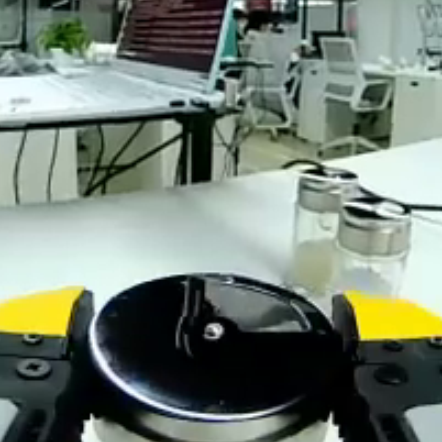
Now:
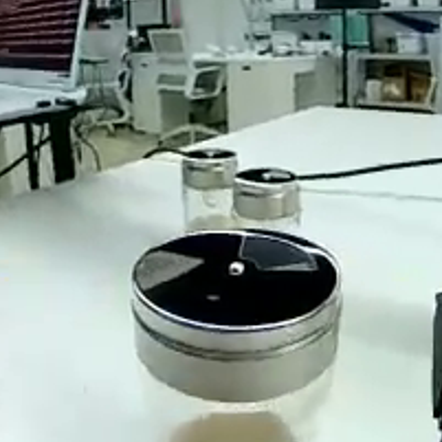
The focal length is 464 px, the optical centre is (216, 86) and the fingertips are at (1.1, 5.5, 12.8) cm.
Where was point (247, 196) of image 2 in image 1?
[351, 227]
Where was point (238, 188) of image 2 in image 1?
[343, 216]
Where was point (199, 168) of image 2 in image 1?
[314, 188]
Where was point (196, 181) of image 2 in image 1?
[311, 202]
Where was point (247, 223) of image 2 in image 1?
[349, 255]
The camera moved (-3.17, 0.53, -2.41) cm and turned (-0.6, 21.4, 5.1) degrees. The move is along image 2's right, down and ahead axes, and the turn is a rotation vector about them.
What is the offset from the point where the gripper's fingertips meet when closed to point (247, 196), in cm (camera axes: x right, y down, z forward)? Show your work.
In image 1: (351, 227)
Lens distortion: too large to triangulate
Depth: about 29.3 cm
Right of the camera: about 2.0 cm
Down from the camera: about 7.2 cm
Offset = (right, down, depth) - fingertips = (2.0, 7.2, 29.3) - (1.1, 5.5, 12.8) = (0.9, 1.7, 16.5) cm
Would closing now pinch that exact spot? no
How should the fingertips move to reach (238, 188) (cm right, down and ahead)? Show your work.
In image 1: (343, 216)
Lens distortion: too large to triangulate
Depth: about 29.8 cm
Right of the camera = (x - centre x) * depth / focal length = (238 - 216) * 29.8 / 464 = 1.4 cm
Down from the camera = (y - centre y) * depth / focal length = (188 - 86) * 29.8 / 464 = 6.6 cm
Offset = (right, down, depth) - fingertips = (1.4, 6.6, 29.8) - (1.1, 5.5, 12.8) = (0.3, 1.1, 17.0) cm
Would closing now pinch that exact spot? no
